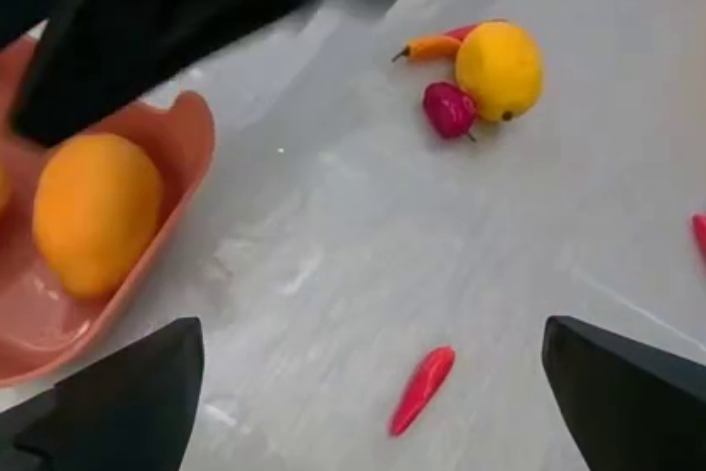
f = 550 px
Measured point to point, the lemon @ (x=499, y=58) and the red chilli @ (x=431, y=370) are 19.6 centimeters apart.
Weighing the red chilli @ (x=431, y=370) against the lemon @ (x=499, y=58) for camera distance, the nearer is the red chilli.
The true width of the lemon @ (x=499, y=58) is 5.2 centimeters.
